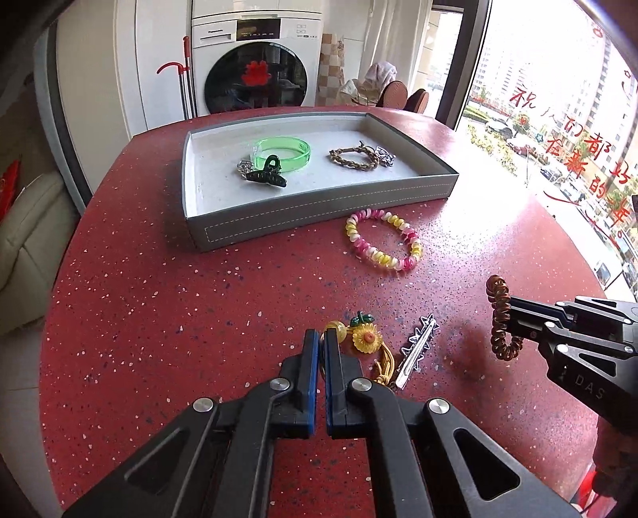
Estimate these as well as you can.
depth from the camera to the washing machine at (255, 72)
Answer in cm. I'd estimate 80.7 centimeters.
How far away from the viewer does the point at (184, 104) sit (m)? Approximately 0.669 meters.
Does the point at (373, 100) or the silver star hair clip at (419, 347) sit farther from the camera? The point at (373, 100), it's more distant.
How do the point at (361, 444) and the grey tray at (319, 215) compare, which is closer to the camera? The point at (361, 444) is closer to the camera.
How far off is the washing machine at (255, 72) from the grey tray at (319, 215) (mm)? Close to 1087 millimeters.
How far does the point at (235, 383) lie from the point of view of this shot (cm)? The camera is 12.6 centimeters from the point at (235, 383).
